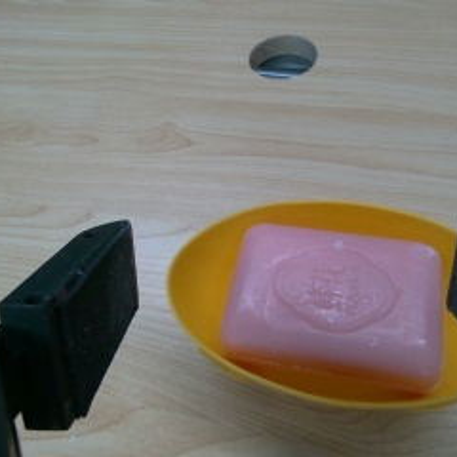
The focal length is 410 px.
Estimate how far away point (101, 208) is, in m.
0.250
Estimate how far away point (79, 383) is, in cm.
7.2
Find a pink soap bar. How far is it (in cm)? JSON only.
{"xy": [336, 309], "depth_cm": 14.4}
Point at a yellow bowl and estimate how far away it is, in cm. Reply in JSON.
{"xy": [200, 271], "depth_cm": 16.8}
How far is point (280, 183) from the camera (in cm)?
24.3
